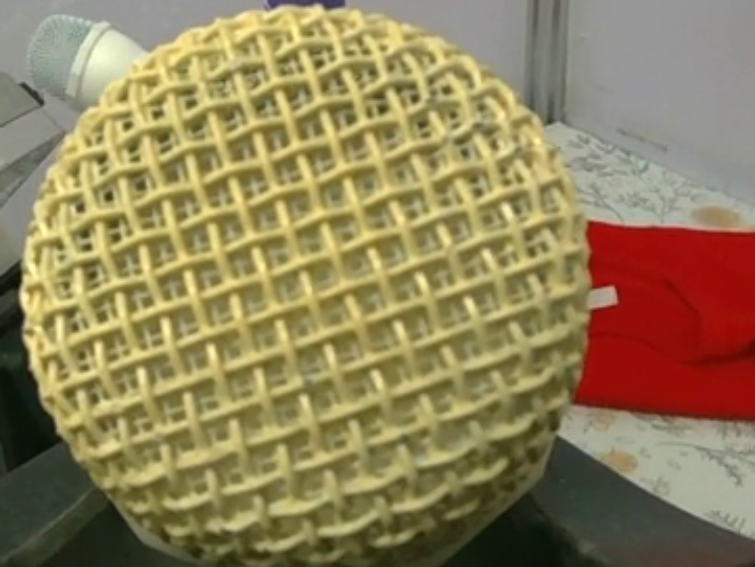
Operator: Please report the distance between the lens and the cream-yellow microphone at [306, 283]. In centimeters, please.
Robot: 8.2 centimeters.
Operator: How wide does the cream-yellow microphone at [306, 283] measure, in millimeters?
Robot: 53 millimeters.
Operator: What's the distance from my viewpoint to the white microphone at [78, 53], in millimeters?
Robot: 452 millimeters.
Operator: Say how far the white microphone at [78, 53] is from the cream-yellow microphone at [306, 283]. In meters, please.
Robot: 0.402 meters.
